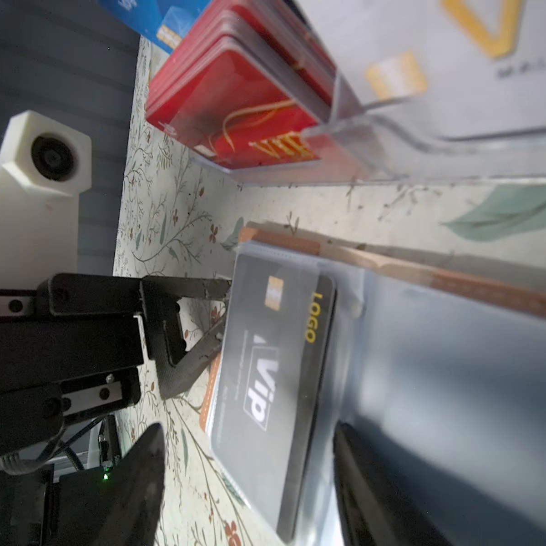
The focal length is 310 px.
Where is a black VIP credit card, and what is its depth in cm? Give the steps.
Position in the image: (280, 310)
Edges: (248, 501), (288, 265)
Apparent size = sqrt((288 - 248)^2 + (501 - 265)^2) = 239 px
Physical size ≈ 8.8 cm
Distance from the camera = focal length * physical size / apparent size = 310 * 8.8 / 239 = 11.4 cm
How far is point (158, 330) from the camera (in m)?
0.174
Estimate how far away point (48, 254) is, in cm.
16.0
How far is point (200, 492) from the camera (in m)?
0.187
